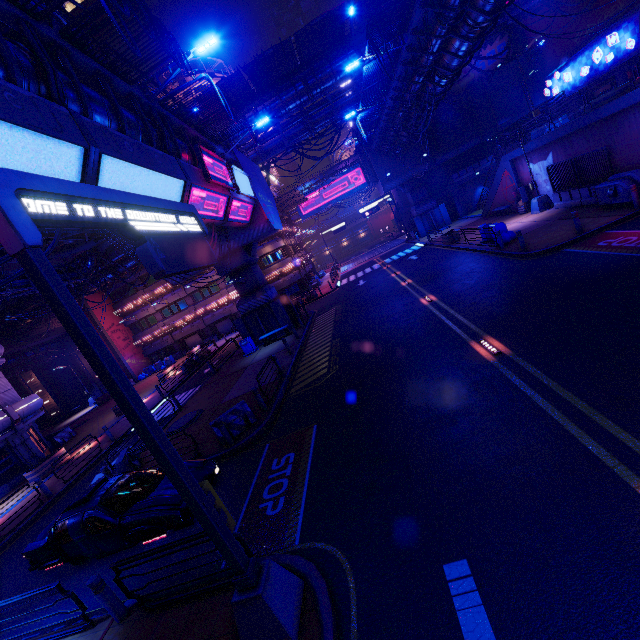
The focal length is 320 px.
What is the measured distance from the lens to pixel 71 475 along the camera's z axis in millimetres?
17047

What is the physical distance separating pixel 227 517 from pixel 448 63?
2378cm

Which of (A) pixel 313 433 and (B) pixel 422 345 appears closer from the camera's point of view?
(A) pixel 313 433

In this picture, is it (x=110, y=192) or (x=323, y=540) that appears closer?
(x=110, y=192)

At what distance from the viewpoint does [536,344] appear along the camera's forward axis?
8758 millimetres

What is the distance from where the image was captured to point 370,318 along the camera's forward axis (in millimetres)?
18719

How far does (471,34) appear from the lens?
609 inches

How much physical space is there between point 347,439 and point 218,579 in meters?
4.15

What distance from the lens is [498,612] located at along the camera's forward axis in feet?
13.1

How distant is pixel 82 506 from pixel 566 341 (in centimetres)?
1348

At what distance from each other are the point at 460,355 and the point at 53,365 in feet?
162

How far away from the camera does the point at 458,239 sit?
2697 centimetres

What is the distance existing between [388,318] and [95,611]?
14.7 m

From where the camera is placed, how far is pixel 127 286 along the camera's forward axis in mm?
42094

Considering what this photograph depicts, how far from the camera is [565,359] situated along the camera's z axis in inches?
302

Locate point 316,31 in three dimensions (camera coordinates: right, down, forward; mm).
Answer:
(-263, -21708, 24078)

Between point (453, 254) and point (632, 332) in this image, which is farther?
point (453, 254)

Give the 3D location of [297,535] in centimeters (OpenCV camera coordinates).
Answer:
(-46, 441, 655)

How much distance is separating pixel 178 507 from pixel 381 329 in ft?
36.8

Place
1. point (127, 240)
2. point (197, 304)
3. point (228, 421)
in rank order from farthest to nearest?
point (197, 304) > point (228, 421) > point (127, 240)

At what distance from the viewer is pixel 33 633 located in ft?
23.7

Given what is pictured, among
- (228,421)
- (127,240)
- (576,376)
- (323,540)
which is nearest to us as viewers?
(323,540)

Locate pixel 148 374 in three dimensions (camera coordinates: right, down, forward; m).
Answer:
(-22.21, 7.06, 41.44)
